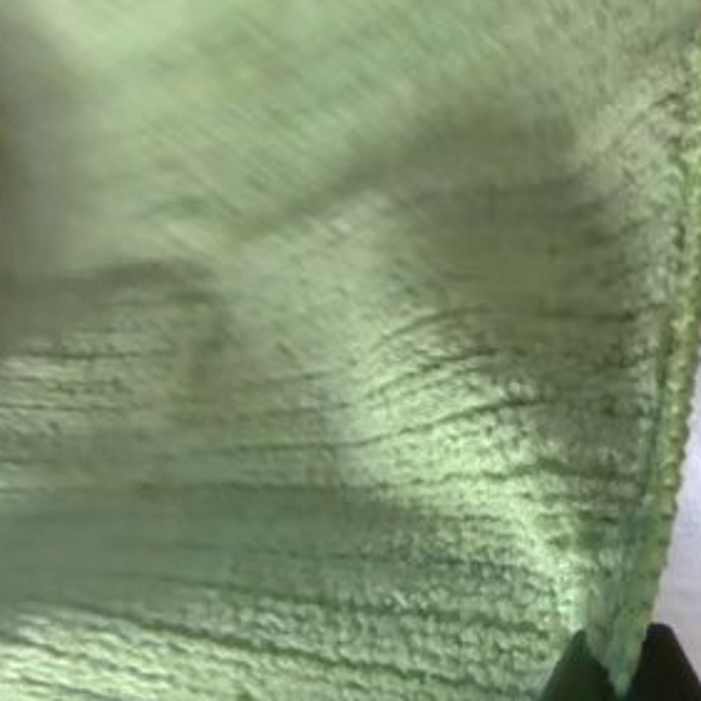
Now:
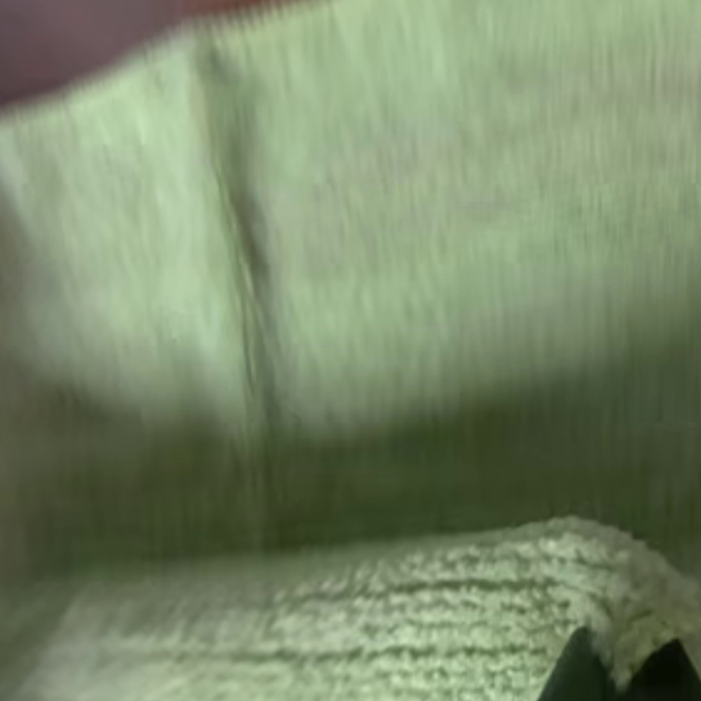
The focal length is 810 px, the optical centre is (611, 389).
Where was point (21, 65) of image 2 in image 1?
out of view
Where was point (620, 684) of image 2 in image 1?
on the gripper
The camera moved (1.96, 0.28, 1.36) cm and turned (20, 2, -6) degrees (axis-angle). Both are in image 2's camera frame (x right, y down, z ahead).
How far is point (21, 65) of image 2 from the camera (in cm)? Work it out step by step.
Match in image 1: out of view, so can't triangulate
Depth: about 24.6 cm
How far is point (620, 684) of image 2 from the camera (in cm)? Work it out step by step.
Match in image 1: it moves with the camera, so can't triangulate
Depth: about 8.0 cm
